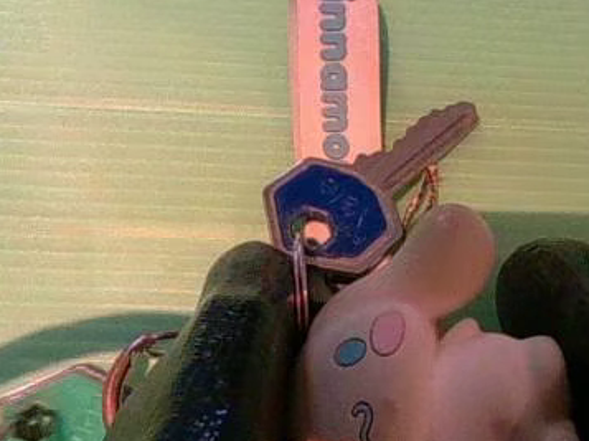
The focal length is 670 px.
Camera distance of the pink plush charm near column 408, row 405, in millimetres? 75
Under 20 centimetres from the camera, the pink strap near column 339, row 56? yes
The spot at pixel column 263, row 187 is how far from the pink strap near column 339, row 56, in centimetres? 2.7
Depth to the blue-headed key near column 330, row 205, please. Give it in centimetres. 10.7
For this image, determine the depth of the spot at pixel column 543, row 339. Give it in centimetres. 7.9
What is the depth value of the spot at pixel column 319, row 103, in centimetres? 11.5
